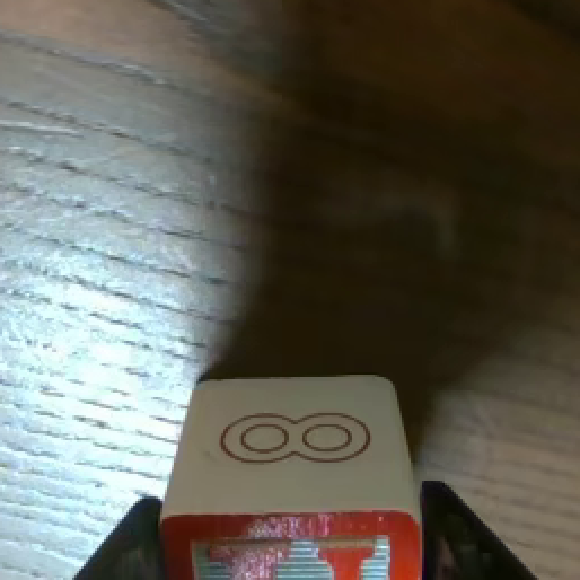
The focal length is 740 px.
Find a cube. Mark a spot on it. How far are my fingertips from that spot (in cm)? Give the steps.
Where the fingertips would meet: at (274, 556), depth ≈ 9.5 cm
Cube: at (290, 508), depth ≈ 8.3 cm
Ahead = object depth − fingertip depth = 8.3 − 9.5 = -1.2 cm
Right of the fingertips ≈ 0.2 cm
Down from the fingertips ≈ -1.0 cm
Distance = √(ahead² + right² + down²) = √((-1.2)² + 0.2² + (-1.0)²) = 1.6 cm
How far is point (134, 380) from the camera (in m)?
0.111
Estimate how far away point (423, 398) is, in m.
0.110
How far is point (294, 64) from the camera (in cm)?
9.2
